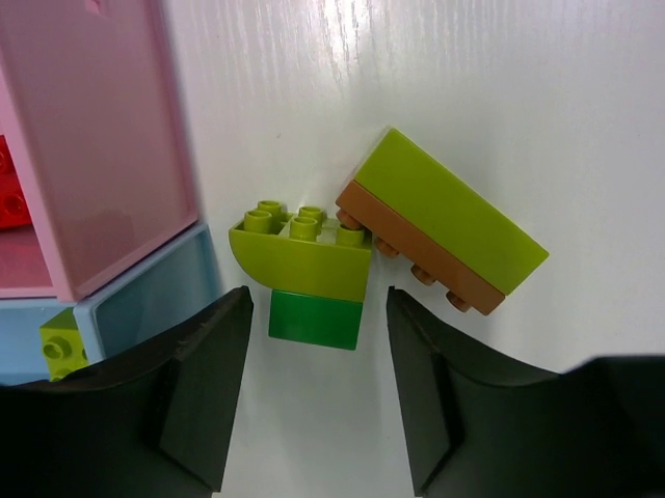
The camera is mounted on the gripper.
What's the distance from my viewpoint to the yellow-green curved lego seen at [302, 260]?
13.4 centimetres
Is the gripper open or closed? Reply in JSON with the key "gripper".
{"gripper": "open"}
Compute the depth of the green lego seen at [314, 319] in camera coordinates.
14.1 centimetres
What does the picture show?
A gripper's two dark fingers reach over a white surface with green, yellow-green and brown toy bricks, beside pink and blue bins holding more bricks.
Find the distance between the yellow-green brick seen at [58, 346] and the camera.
13.8 centimetres
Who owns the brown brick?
I can't tell from the photo who owns it.
